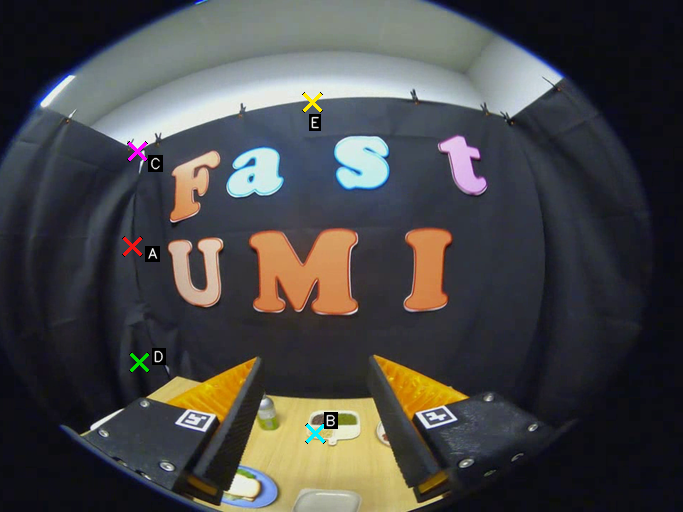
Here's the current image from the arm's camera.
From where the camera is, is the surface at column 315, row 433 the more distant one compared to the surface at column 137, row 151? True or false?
False
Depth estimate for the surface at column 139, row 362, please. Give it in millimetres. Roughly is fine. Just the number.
698
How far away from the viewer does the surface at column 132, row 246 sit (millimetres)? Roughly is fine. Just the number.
786
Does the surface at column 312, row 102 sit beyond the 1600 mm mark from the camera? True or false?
False
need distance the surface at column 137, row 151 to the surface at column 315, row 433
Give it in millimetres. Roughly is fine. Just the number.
1648
